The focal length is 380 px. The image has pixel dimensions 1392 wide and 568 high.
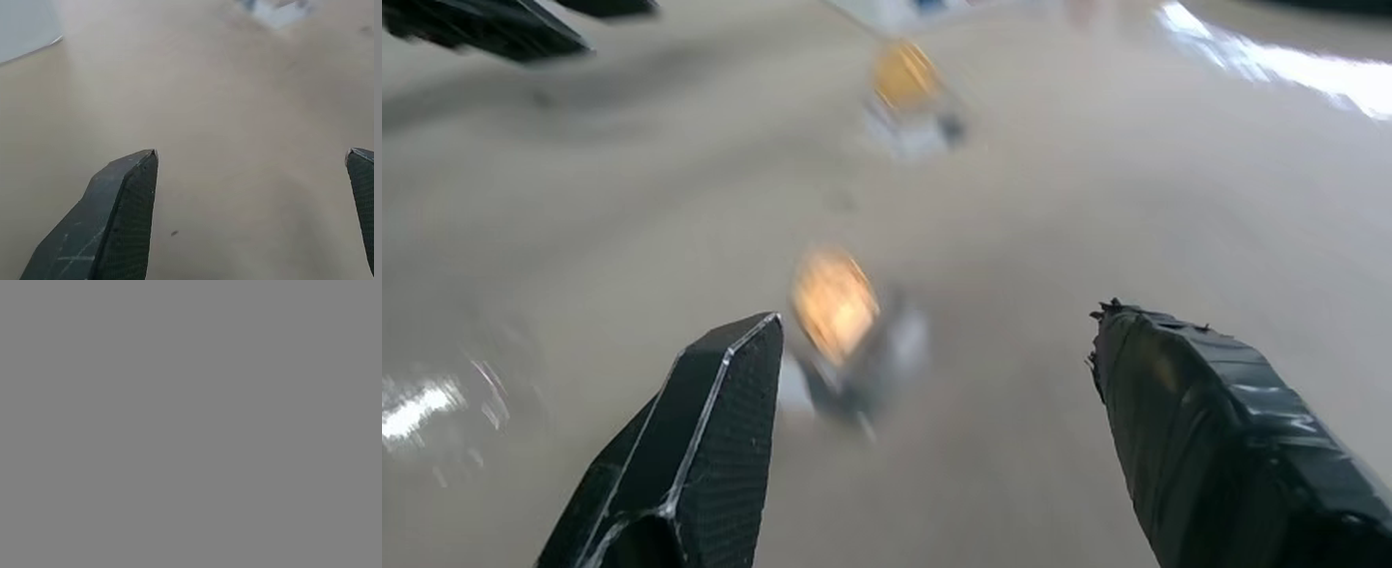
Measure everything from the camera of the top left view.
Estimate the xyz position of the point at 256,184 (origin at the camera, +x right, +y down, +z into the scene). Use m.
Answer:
(0.025, 0.016, 0.133)

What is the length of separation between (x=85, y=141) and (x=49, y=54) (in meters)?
0.056

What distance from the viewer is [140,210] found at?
0.284 ft

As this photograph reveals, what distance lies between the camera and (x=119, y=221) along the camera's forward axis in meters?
0.069

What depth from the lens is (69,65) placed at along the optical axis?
6.84 inches

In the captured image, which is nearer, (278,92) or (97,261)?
(97,261)

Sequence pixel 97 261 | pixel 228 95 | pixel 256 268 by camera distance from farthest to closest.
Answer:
pixel 228 95 → pixel 256 268 → pixel 97 261

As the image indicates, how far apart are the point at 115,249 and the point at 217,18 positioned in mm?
159

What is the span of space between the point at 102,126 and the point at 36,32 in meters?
0.068

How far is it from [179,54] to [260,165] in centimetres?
7.2

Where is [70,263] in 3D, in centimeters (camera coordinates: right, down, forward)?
(-1.8, 2.0, 6.2)

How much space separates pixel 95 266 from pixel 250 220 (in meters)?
0.072

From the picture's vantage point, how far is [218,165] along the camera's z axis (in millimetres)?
138

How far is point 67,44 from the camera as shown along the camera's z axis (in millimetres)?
182

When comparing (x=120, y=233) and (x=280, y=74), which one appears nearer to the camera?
(x=120, y=233)

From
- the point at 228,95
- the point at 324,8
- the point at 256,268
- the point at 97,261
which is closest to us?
the point at 97,261

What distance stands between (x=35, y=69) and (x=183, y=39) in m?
0.069

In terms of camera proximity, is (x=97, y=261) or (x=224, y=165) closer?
(x=97, y=261)

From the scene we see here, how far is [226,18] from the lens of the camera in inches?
7.86

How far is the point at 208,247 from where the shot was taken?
0.116 metres

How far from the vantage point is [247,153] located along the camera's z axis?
143 mm

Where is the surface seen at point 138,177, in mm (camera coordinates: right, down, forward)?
(-11, 8, 88)

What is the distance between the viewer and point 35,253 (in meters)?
0.065
